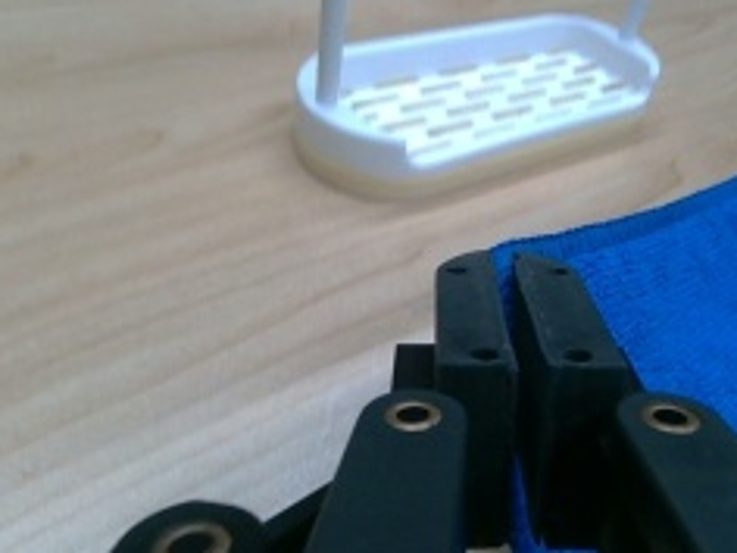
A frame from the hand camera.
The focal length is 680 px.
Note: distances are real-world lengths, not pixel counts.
As the crow flies, the spot at (129, 129) to the spot at (229, 45) is 7.6 centimetres.
The nearer to the camera, of the spot at (73, 39) and the spot at (129, 129), is the spot at (129, 129).
The depth of the spot at (345, 148) is 22.8 centimetres.
